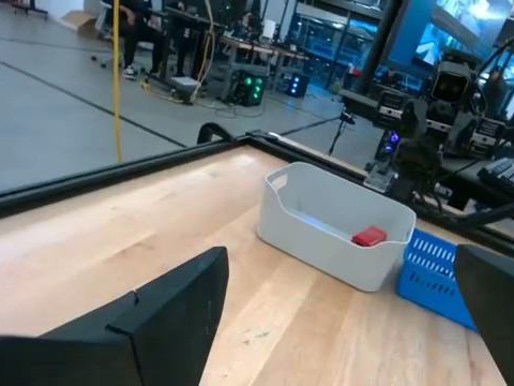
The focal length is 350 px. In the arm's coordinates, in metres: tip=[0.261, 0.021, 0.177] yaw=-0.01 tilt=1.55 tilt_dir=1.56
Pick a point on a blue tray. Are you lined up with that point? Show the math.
Blue tray: pixel (427, 284)
Where the gripper would land if it went straight down: below the image
Error right in the image ≈ 0.186 m
Error up in the image ≈ 0.255 m
Image right, in the arm's axes = (cos(yaw), sin(yaw)) = (cos(-0.01), sin(-0.01)) = (1.000, -0.010)
Image up, in the arm's axes = (-sin(yaw), cos(yaw)) = (0.010, 1.000)
Move = error right · image right + error up · image up = 0.186 · (1.000, -0.010) + 0.255 · (0.010, 1.000) = (0.189, 0.253) m
New position = tip + move = (0.261, 0.021) + (0.189, 0.253) = (0.450, 0.274) m
Length of the move = √(0.189² + 0.253²) = 0.316 m
Lined up (within 0.02 m)? 0.316 ≥ 0.02, so no
